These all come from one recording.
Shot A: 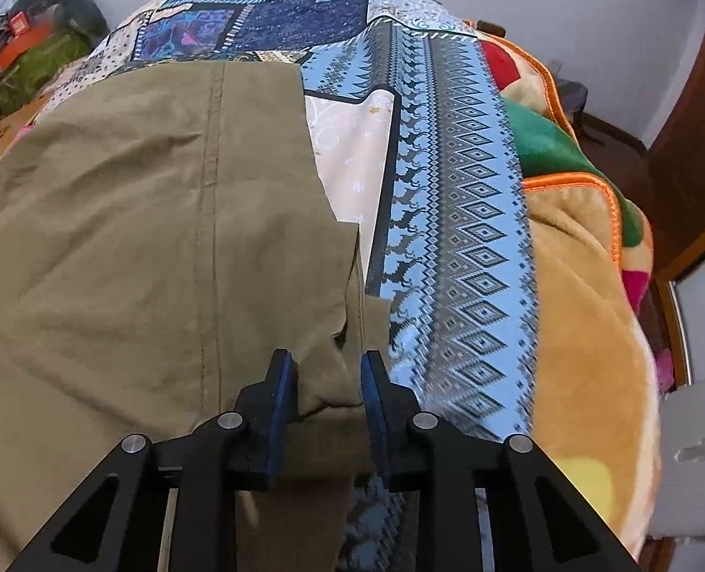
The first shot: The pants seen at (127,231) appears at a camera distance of 13.5 cm.
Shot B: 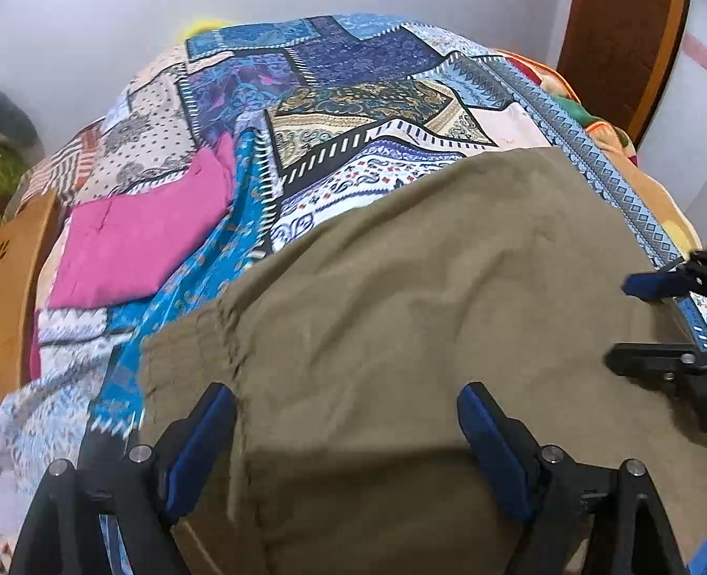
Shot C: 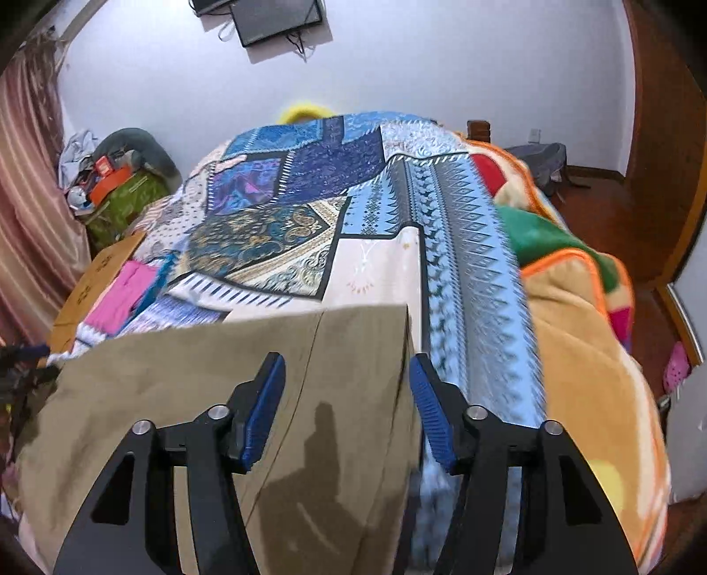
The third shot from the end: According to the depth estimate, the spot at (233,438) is 7.2 cm from the camera.
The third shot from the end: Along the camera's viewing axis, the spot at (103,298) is 12.2 cm out.
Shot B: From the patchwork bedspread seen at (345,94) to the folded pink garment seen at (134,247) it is 26.1 cm.
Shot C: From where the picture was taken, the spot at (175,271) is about 27.9 cm away.
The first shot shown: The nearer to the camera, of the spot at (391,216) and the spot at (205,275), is the spot at (205,275).
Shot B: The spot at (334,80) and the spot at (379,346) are 46.2 cm apart.
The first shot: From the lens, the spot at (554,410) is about 13.0 cm away.
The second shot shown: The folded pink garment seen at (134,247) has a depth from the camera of 27.7 cm.
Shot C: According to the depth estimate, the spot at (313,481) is 11.9 cm from the camera.
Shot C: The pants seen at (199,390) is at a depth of 15.5 cm.
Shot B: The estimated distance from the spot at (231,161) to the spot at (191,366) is 23.6 cm.
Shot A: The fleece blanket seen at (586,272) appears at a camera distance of 16.5 cm.
